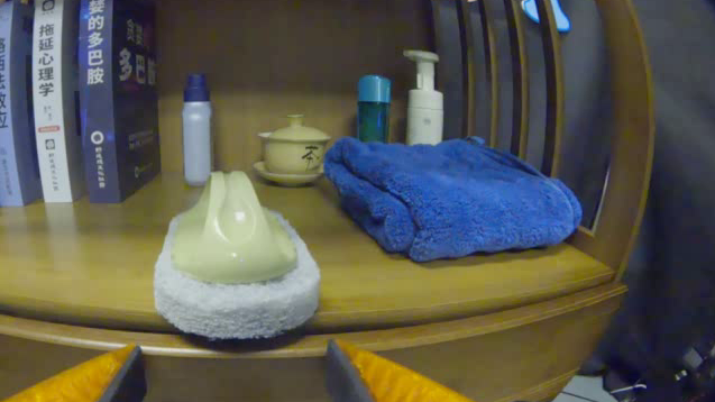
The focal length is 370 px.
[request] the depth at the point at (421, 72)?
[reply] 16.3 inches.
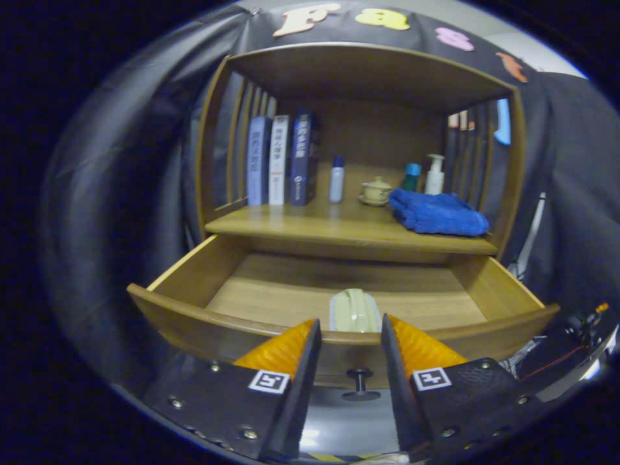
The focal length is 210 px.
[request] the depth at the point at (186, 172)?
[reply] 23.9 inches.
